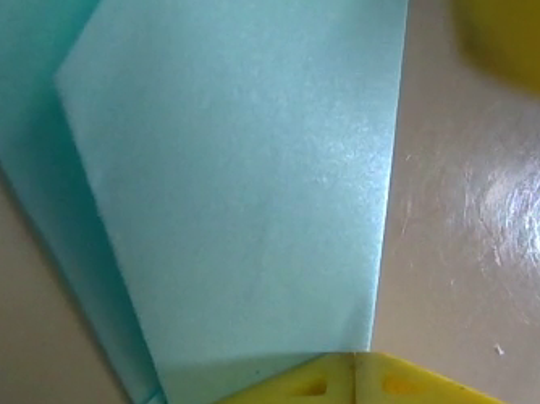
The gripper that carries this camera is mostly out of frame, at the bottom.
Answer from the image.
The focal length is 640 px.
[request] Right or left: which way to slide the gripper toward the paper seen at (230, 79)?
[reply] left
